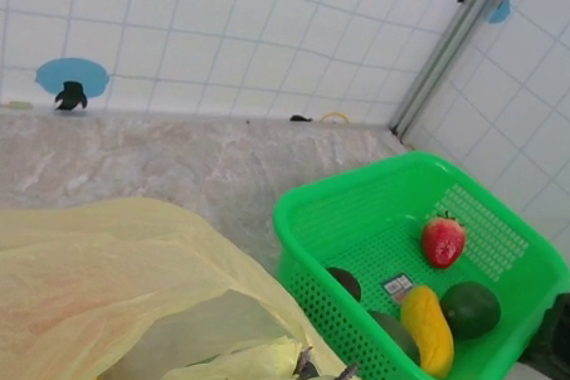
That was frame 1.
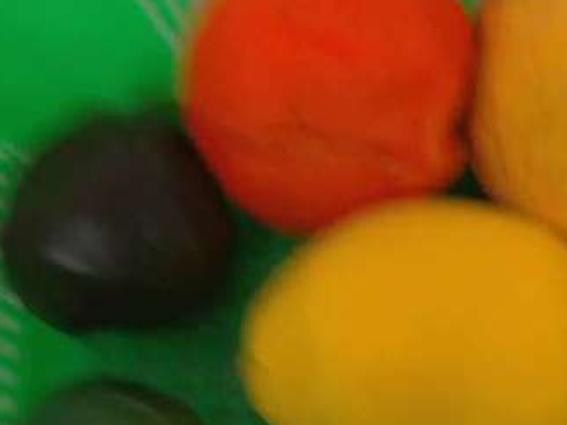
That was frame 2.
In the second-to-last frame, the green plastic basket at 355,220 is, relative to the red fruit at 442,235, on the left.
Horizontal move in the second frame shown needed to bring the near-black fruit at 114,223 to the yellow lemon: right.
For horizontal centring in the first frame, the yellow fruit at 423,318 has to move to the left.
